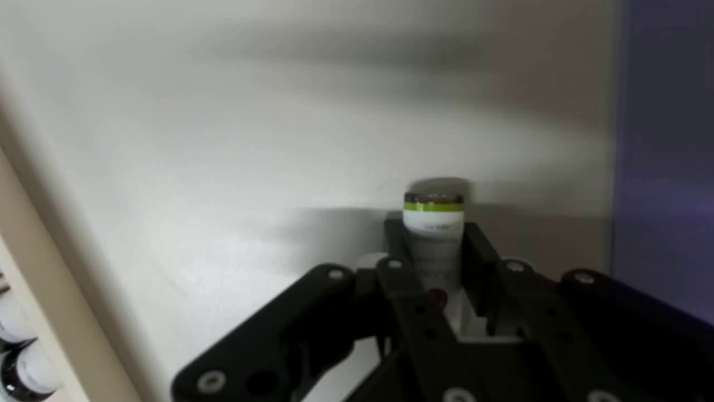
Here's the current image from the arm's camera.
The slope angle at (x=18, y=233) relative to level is 82 deg.
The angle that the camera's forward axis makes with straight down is 4 deg.
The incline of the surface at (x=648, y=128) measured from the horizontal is 3 deg.
